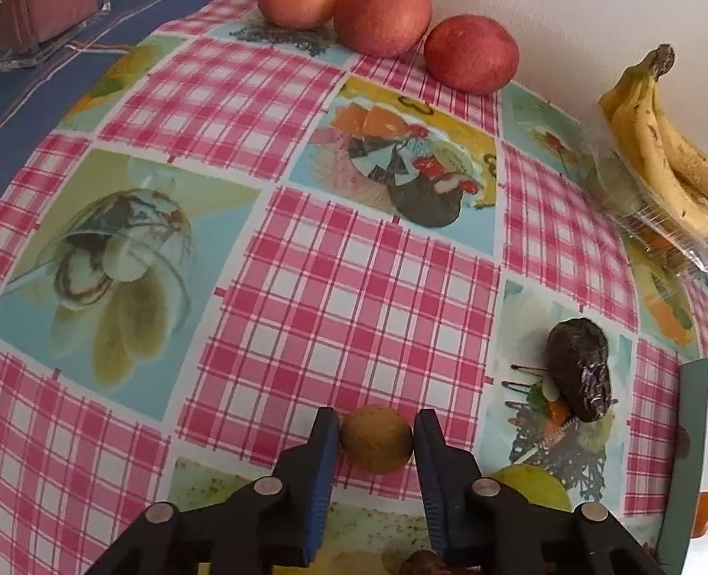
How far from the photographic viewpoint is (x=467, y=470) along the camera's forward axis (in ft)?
0.268

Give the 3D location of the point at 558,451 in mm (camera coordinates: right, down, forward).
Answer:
(104, 82, 150)

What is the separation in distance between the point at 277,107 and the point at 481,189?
13.0cm

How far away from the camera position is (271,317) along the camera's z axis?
0.477ft

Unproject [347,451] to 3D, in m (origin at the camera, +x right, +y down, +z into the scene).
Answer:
(-0.003, 0.056, 0.115)

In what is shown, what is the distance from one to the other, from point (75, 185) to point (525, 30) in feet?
1.246

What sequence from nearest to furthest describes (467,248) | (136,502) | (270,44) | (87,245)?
(136,502), (87,245), (467,248), (270,44)

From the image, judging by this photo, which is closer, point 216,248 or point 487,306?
point 216,248

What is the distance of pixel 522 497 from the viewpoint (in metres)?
0.065

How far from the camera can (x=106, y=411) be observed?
0.112m

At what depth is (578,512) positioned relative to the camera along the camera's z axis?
0.058 meters

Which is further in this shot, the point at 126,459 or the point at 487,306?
the point at 487,306

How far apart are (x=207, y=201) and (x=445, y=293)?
12.2 cm

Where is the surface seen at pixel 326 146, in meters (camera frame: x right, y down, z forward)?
(-0.015, -0.077, 0.187)

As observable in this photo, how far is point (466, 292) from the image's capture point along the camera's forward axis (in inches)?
6.76

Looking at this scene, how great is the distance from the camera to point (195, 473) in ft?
0.370

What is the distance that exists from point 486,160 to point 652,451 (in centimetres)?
23.0

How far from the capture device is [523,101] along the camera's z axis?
0.939 feet

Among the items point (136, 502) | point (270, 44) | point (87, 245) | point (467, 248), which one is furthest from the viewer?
point (270, 44)

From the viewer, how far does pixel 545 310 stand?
17.9 centimetres

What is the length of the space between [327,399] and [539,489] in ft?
0.299

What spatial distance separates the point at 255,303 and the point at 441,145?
0.149m

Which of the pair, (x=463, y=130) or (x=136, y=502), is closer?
(x=136, y=502)
